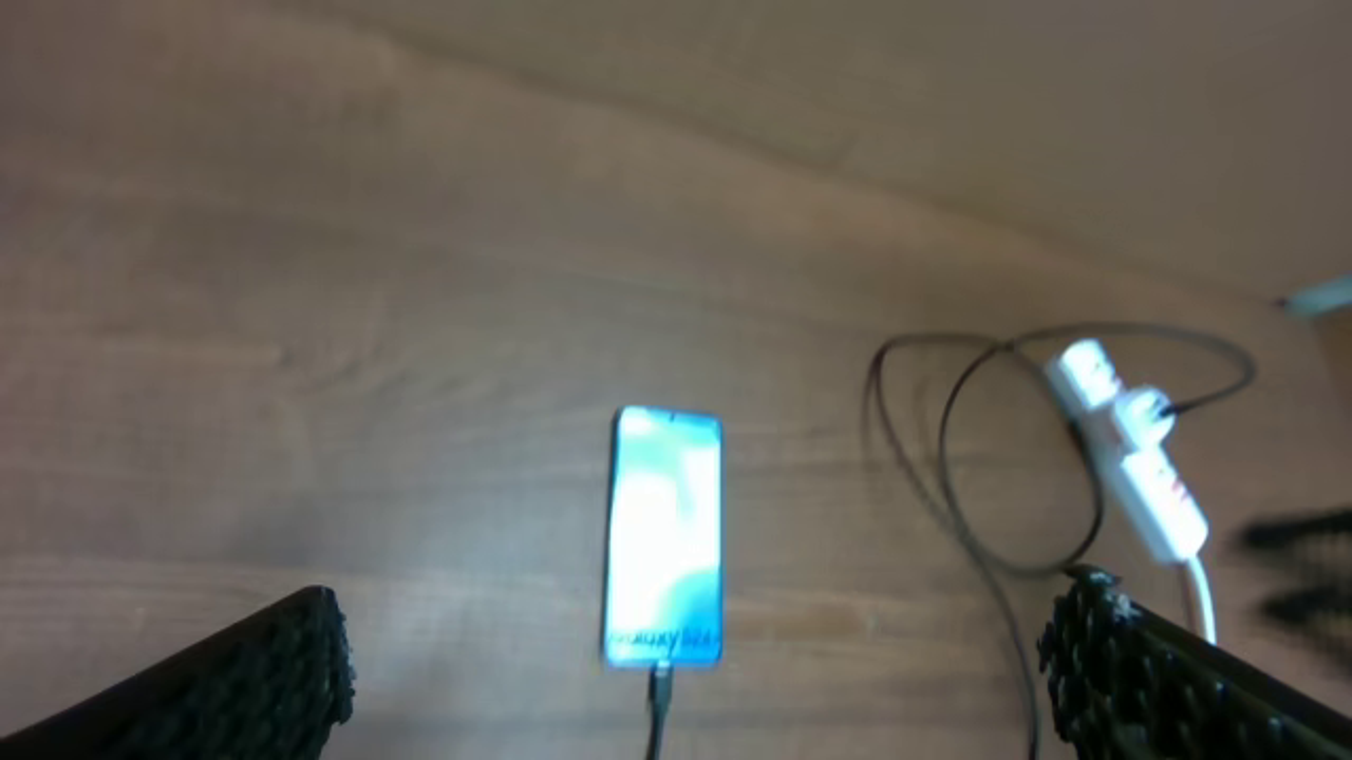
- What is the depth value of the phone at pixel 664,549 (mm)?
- 433 millimetres
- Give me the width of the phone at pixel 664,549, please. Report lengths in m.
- 0.075 metres
